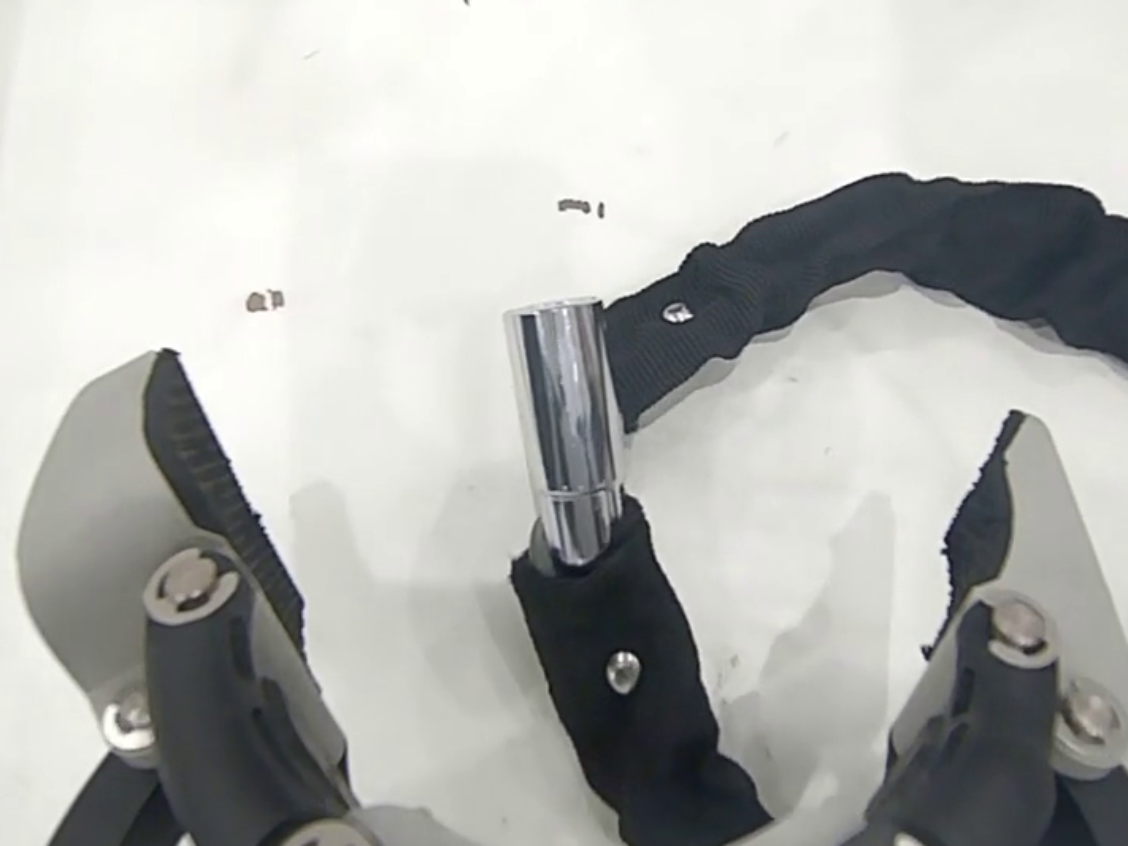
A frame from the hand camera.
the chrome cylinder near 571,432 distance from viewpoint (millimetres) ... 120
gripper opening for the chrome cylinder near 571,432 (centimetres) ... 1.6
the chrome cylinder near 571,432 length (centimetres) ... 4.3
